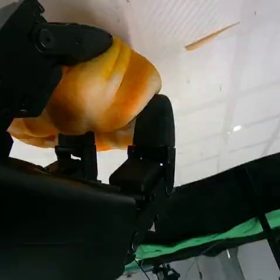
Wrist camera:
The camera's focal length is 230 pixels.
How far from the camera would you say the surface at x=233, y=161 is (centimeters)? 44.3
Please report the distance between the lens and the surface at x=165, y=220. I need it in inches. 30.4
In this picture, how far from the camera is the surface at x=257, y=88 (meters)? 0.252
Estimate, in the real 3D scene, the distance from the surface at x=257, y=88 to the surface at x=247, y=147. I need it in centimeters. 17.3
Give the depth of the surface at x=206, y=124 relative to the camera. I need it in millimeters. 300
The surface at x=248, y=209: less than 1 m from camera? yep
